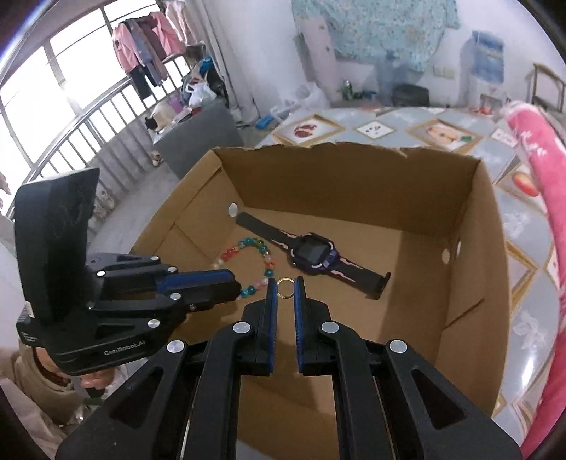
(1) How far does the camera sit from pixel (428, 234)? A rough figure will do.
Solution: 21 cm.
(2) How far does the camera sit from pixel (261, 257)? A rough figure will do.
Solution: 26 cm.
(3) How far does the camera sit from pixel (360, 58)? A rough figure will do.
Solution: 127 cm.
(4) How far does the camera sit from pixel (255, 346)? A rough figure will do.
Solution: 8 cm.
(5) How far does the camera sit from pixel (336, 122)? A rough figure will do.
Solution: 43 cm.
